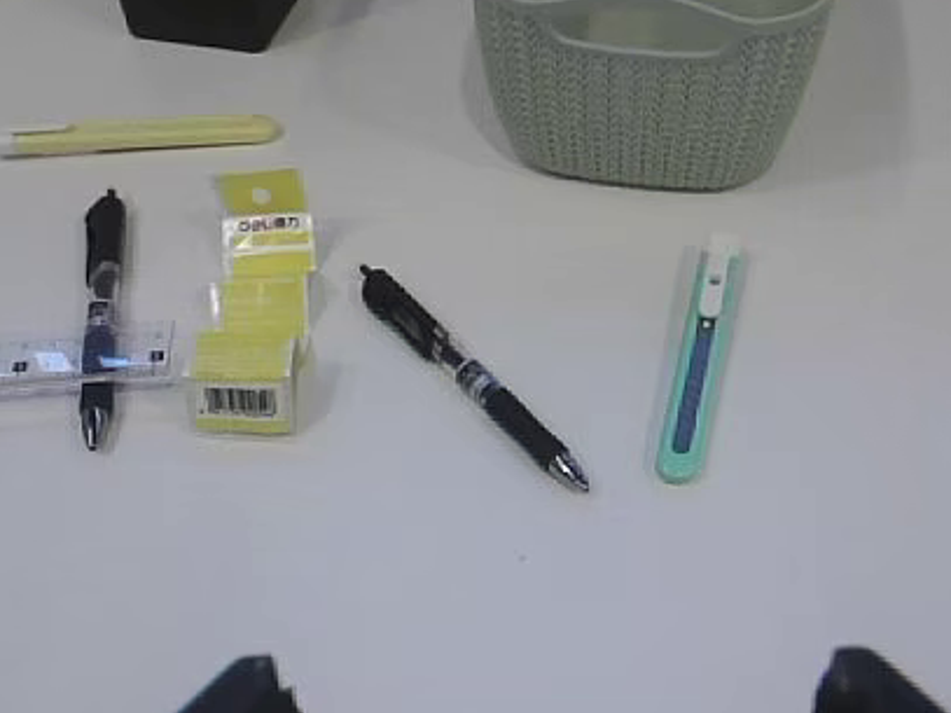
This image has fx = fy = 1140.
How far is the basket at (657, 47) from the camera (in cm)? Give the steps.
Actual size ≈ 13.7 cm
Edges: (482, 59), (816, 59)
Size in pixels = 816 - 482 = 334 px
Depth = focal length * actual size / size in pixels = 1140 * 13.7 / 334 = 46.8 cm
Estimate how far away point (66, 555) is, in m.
0.397
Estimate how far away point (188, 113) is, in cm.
55.4
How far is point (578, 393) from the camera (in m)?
0.443
